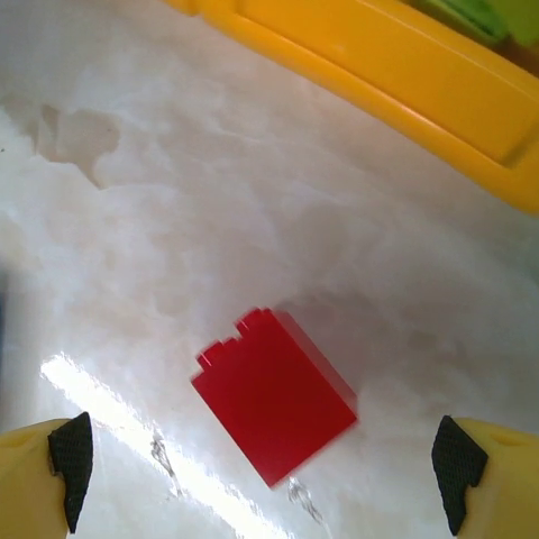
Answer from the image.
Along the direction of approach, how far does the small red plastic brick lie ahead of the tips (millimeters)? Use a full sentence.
The approach-axis offset between the TCP and the small red plastic brick is 29 millimeters.

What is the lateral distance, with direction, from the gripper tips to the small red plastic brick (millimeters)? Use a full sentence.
Laterally, the small red plastic brick lies away from the gripper tips by 4 millimeters right.

